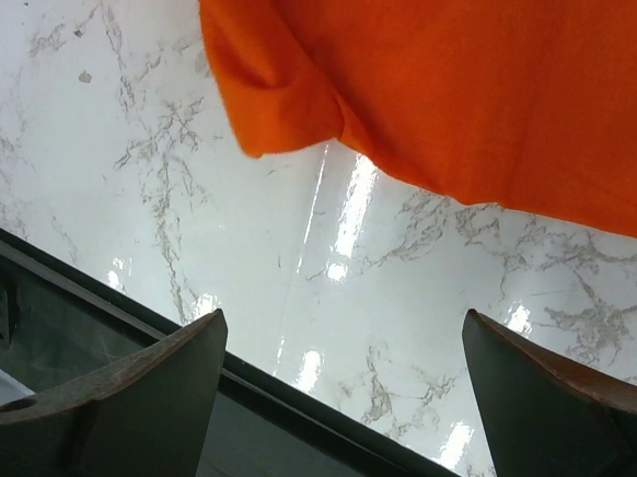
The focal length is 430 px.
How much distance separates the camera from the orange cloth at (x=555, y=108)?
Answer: 17.0 cm
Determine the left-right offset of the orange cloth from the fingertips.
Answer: right: 8.5 cm
